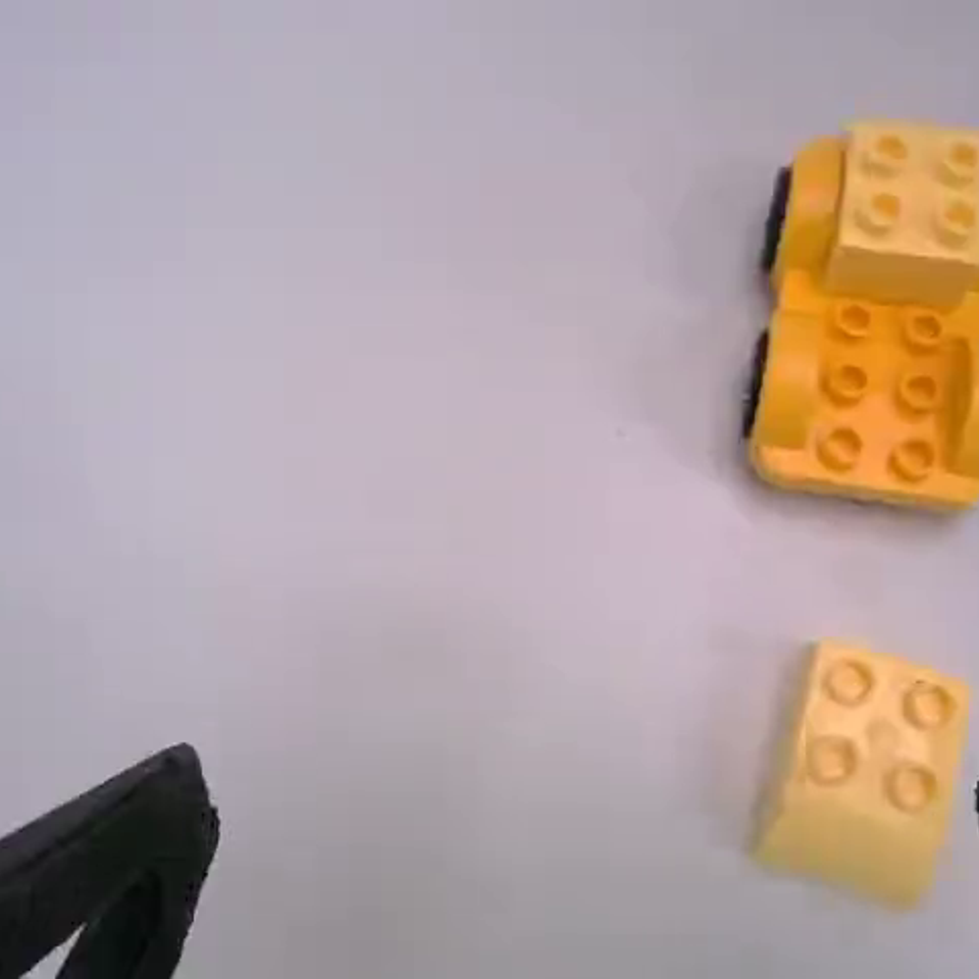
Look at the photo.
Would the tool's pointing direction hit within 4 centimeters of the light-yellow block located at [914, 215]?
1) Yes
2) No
2
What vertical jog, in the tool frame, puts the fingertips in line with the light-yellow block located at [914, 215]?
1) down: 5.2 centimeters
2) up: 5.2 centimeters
2
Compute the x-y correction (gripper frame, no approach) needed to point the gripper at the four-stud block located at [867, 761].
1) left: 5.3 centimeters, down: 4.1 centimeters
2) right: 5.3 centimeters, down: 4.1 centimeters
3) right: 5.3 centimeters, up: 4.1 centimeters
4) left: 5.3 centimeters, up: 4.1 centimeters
2
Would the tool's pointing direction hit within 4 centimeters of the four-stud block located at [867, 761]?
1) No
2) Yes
1
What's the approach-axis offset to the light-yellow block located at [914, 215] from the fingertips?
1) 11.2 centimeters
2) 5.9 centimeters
1
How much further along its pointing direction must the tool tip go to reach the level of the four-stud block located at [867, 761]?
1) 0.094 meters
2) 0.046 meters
2
